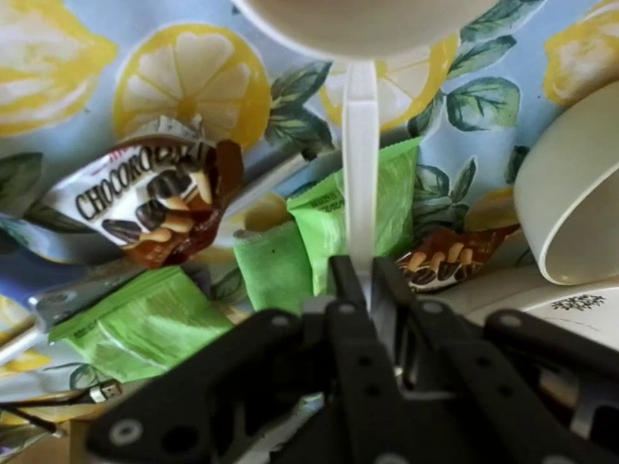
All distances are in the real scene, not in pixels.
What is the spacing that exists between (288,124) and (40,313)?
0.546 ft

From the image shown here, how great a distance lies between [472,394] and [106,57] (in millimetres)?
175

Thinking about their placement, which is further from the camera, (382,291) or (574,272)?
(574,272)

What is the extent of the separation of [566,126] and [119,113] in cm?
24.3

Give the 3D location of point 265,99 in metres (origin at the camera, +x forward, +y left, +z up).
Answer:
(0.221, 0.021, 0.062)

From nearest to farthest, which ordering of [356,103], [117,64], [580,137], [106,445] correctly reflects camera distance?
1. [106,445]
2. [356,103]
3. [117,64]
4. [580,137]

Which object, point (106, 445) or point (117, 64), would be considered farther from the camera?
point (117, 64)

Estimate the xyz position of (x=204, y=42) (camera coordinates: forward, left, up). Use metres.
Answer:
(0.192, 0.043, 0.078)

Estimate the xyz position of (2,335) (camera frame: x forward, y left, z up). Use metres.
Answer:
(0.278, 0.188, -0.063)

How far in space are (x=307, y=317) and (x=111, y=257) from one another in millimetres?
171

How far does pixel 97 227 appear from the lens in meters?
0.219

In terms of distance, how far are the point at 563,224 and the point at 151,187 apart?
0.902 ft

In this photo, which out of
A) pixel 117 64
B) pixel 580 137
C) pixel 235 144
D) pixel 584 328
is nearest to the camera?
pixel 117 64

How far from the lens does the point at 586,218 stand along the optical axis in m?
0.341

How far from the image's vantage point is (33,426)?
0.371m

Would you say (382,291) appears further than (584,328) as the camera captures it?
No

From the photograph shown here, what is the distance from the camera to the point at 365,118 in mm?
147

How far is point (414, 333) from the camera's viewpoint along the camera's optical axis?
12.5 cm

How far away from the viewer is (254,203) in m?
0.267

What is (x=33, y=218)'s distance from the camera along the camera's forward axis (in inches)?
8.88

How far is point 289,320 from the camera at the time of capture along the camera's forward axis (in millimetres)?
120

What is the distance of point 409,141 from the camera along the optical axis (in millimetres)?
267

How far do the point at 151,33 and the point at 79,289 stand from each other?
0.458ft
